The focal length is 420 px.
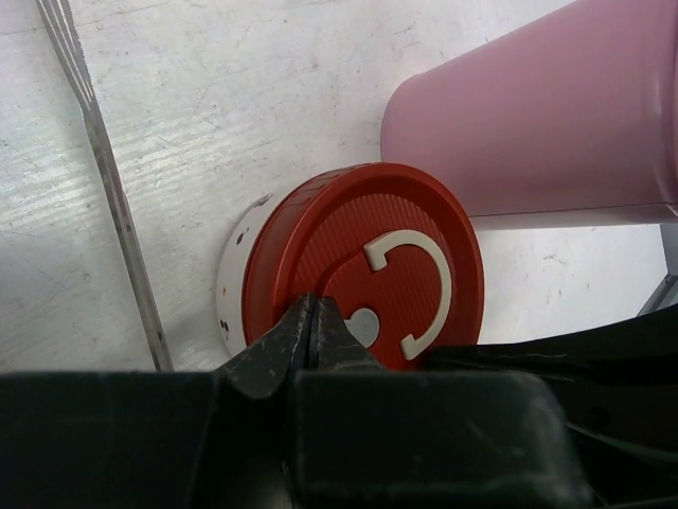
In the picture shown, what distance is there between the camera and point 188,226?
0.187 meters

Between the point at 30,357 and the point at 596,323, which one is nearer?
the point at 30,357

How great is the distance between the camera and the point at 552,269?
1.176 ft

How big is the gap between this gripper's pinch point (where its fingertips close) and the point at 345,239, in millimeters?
29

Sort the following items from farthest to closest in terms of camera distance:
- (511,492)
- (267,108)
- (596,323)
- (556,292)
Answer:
1. (596,323)
2. (556,292)
3. (267,108)
4. (511,492)

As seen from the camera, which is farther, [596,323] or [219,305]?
[596,323]

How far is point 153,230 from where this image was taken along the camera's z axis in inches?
7.05

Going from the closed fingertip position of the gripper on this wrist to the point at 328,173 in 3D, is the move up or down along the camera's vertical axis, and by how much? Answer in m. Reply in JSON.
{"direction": "up", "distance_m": 0.051}

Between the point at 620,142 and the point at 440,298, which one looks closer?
the point at 620,142

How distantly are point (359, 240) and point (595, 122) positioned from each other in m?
0.097

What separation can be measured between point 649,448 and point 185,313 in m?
0.170

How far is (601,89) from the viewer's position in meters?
0.148

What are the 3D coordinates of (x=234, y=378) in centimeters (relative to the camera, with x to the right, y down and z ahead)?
(-1.8, 2.2, 7.6)

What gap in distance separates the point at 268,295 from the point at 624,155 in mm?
137

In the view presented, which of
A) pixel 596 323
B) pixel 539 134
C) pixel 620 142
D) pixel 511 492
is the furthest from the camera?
pixel 596 323

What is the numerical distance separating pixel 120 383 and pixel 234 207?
17.2cm

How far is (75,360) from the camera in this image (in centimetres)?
16.4

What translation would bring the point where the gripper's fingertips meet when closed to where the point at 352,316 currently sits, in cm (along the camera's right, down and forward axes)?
(1.3, 0.5, 0.9)

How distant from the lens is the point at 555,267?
360 millimetres

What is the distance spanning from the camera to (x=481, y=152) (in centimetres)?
19.5

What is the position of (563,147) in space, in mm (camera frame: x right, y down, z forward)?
(92, -44, 164)

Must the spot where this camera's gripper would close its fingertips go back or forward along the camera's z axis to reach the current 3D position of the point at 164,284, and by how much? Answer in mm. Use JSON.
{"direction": "forward", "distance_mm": 33}

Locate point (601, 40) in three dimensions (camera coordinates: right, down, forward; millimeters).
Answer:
(98, -79, 148)

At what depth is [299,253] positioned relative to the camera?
0.149m

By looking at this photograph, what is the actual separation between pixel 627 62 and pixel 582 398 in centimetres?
11.3

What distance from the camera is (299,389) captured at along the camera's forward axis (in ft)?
0.109

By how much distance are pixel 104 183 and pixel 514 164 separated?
0.175m
